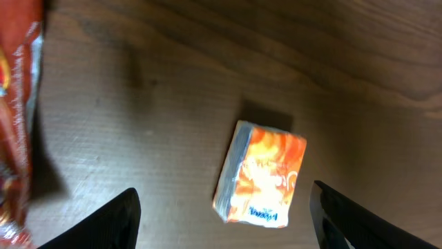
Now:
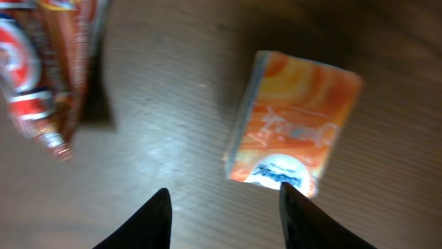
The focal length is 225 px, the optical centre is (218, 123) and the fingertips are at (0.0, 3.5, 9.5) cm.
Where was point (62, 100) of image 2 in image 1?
[10, 186]
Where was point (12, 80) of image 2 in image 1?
out of view
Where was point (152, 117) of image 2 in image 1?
[106, 173]
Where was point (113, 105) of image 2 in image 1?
[62, 173]
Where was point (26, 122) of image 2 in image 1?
out of view
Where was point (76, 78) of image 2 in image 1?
[20, 159]
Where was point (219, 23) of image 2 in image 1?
[151, 80]
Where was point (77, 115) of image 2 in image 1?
[27, 197]
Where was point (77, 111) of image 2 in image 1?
[26, 192]
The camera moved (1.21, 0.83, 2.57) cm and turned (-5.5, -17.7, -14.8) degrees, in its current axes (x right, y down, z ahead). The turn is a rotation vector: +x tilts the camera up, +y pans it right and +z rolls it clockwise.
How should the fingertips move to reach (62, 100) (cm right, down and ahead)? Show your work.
Same point in image 1: (10, 186)
Lens distortion: small
Without the rotation = (10, 186) rotated by (5.5, 17.7, 14.8) degrees = (109, 118)
Parallax in x = 109 - 62 = 47 px
Pixels from centre = 109 - 218 = -109 px
Depth = (focal length × move right - pixels from centre × move ahead) / parallax = (225 × 1.21 - (-109) × 2.57) / 47 = (272.25 - (-280.13)) / 47 = 552.38 / 47 = 11.8 cm
Right of the camera = (x - centre x) × depth / focal length = (62 - 218) × 11.8 / 225 = -8.2 cm
Down from the camera = (y - centre y) × depth / focal length = (100 - 123) × 11.8 / 225 = -1.2 cm
Offset = (right, down, depth) - fingertips = (-8.2, -1.2, 11.8) - (0.0, 3.5, 9.5) = (-8.2, -4.7, 2.3) cm
Between the fingers? no
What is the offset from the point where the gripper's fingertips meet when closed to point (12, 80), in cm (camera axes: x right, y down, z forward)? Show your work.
Same point in image 1: out of view, so can't triangulate
Depth by eye ≈ 10.3 cm
Right of the camera ≈ -9.6 cm
Down from the camera ≈ -2.0 cm
Offset = (right, down, depth) - fingertips = (-9.6, -2.0, 10.3) - (0.0, 3.5, 9.5) = (-9.6, -5.5, 0.8) cm
Between the fingers? no
